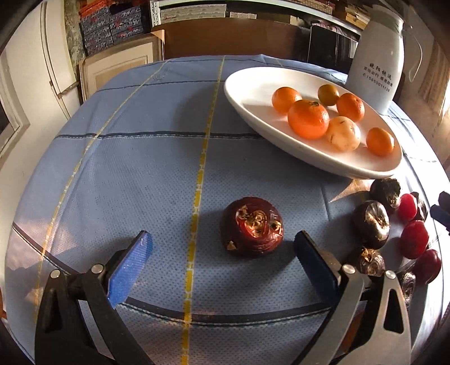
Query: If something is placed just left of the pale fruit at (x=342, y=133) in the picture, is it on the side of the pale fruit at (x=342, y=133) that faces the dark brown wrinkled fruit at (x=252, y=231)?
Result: Yes.
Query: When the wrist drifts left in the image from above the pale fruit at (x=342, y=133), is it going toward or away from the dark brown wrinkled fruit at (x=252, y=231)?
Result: Toward.
